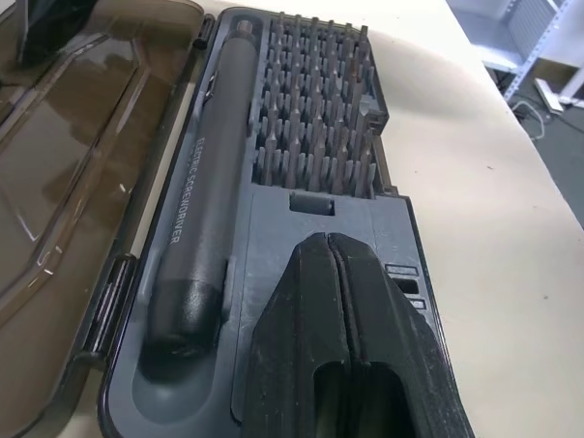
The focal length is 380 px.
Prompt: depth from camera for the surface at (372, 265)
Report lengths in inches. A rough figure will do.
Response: 3

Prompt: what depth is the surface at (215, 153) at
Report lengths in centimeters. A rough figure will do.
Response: 12

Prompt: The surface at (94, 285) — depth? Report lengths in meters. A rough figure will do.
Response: 0.10

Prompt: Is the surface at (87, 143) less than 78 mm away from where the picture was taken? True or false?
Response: false

